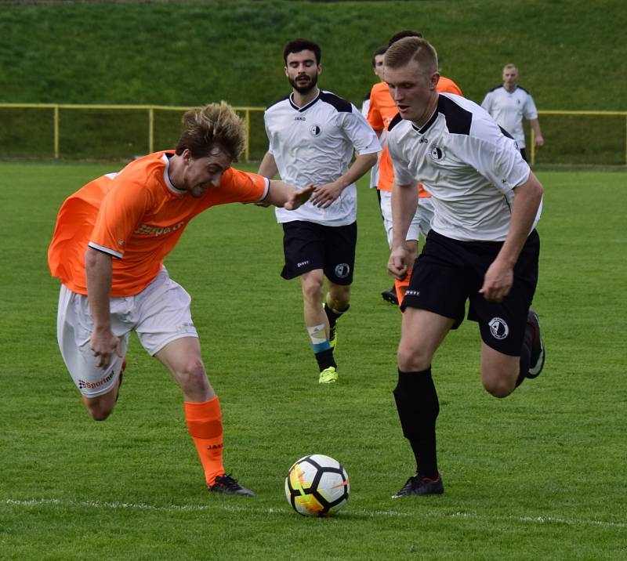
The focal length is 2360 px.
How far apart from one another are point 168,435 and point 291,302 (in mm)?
9847

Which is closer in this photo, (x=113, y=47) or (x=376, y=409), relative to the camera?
(x=376, y=409)

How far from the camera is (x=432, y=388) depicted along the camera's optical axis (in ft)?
36.9

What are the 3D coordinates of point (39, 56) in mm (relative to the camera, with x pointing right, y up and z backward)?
(-8876, 7276, -76437)

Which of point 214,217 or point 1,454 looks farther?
point 214,217

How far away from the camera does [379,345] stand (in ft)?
63.1

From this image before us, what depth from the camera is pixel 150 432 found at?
45.0ft

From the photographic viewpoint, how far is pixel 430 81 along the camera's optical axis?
425 inches

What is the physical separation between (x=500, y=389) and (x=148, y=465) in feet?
6.17

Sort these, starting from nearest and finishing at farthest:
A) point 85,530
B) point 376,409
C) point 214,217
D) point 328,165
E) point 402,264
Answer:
1. point 85,530
2. point 402,264
3. point 376,409
4. point 328,165
5. point 214,217

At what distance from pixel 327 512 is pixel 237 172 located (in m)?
2.01

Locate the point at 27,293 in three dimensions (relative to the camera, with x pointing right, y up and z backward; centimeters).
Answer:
(-293, -13, -2416)

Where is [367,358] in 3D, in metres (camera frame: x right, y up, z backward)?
(0.41, -0.60, -18.20)

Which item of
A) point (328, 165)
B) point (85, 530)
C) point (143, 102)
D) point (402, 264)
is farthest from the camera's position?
point (143, 102)

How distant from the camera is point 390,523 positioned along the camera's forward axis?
10.1 m

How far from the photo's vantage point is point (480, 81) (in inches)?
2985

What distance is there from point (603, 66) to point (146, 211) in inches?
2720

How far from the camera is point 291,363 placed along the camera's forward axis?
58.6 ft

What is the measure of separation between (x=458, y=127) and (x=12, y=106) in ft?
189

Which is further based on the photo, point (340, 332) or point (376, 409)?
point (340, 332)

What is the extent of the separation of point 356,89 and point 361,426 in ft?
202

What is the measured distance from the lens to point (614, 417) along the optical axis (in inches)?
562

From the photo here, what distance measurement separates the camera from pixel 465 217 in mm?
11578
